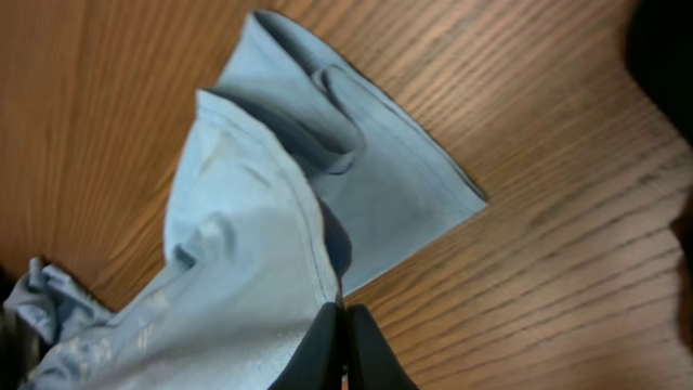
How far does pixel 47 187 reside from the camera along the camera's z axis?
370 millimetres

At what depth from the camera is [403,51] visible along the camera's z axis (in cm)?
16.7

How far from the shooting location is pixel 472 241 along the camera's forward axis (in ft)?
0.616

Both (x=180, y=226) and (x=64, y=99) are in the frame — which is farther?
(x=64, y=99)

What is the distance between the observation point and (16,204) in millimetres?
418

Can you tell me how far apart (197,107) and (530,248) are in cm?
21.9

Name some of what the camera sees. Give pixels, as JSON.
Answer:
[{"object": "shirt", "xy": [239, 283]}]

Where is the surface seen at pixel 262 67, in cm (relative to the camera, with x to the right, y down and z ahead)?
(-4.5, -7.1, 19.7)

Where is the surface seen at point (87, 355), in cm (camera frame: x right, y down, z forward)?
(-30.9, 19.6, 41.9)

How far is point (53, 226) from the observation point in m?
0.399

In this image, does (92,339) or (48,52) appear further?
(92,339)

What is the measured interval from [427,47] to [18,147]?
0.428 meters

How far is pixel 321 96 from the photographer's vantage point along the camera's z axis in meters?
0.188

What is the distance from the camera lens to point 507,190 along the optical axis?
17.1cm

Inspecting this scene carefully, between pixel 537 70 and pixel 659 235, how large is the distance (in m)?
0.089

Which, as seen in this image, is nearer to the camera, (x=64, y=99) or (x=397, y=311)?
(x=397, y=311)

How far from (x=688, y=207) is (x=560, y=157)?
0.167ft

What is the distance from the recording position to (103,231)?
0.354 meters
